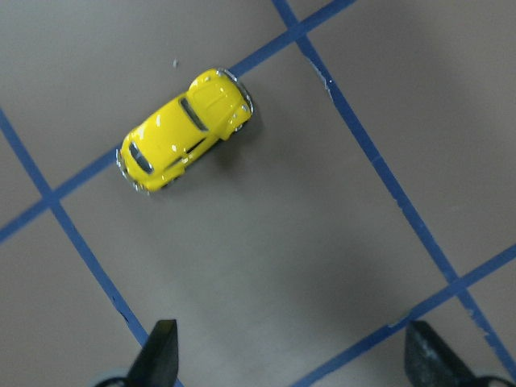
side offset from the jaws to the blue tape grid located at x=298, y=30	right 17 mm
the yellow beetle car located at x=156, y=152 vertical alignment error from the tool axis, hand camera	up 75 mm
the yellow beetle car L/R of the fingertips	left
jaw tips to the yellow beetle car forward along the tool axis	116 mm
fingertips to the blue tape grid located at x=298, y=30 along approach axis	155 mm
